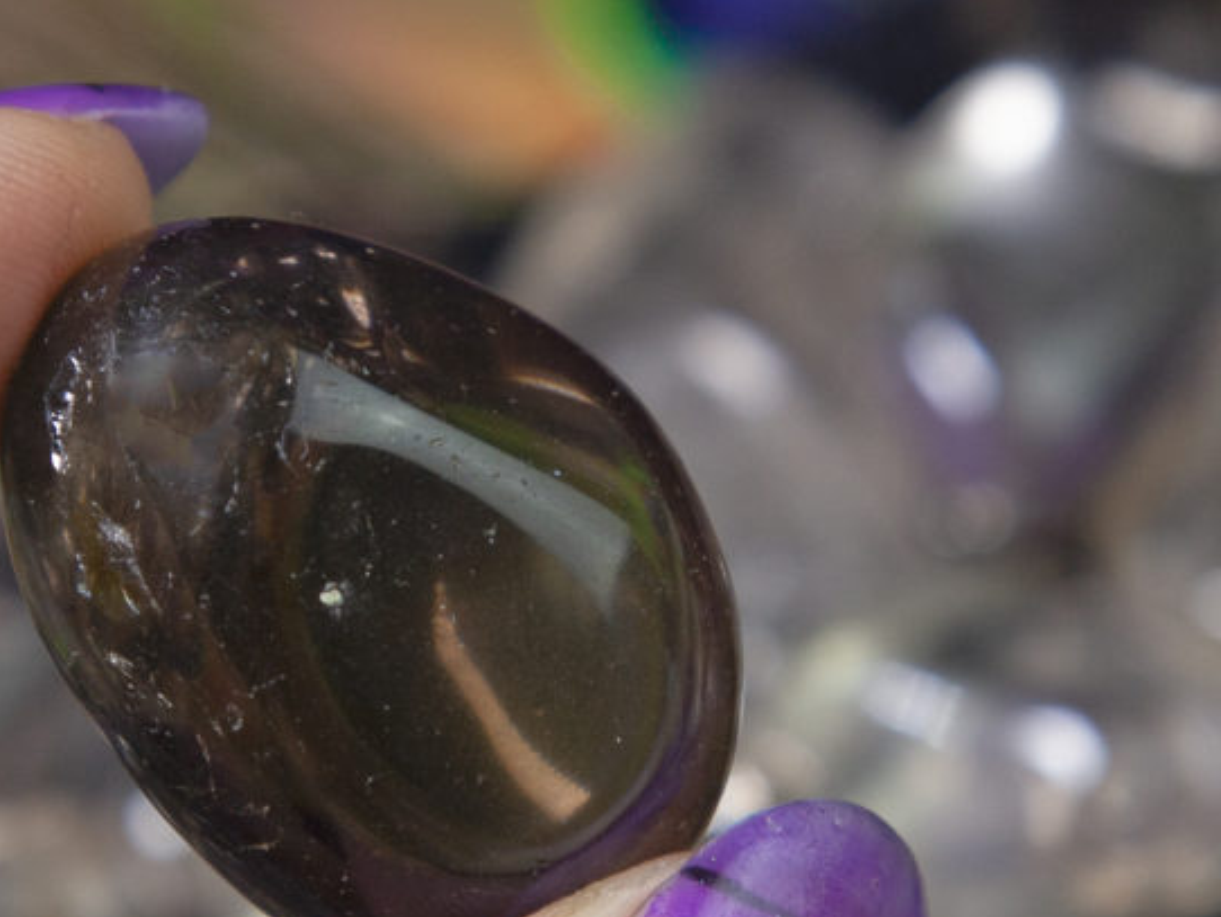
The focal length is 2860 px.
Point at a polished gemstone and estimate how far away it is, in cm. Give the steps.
Position in the image: (368, 584)
Edge pixels: (70, 287), (652, 855)
Size in the image = √((652 − 70)² + (855 − 287)²) = 813 px
Actual size ≈ 3.0 cm
Distance from the camera = focal length × actual size ÷ size in the image = 2860 × 3.0 ÷ 813 = 10.6 cm
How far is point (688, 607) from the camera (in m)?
0.109
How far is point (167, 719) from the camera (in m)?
0.106
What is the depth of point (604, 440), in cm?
10.9
